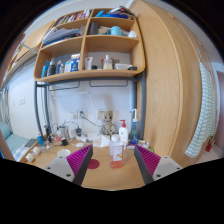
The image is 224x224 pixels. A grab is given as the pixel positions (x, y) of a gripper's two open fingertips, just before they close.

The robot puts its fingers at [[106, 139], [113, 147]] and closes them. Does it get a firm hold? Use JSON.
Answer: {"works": false, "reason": "slips"}

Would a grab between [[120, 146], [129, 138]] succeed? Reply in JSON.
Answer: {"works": false, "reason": "misses"}

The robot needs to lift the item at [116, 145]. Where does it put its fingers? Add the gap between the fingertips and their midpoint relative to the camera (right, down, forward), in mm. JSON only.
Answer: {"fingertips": [[106, 142], [124, 141]], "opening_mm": 80, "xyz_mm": [15, 137, 380]}

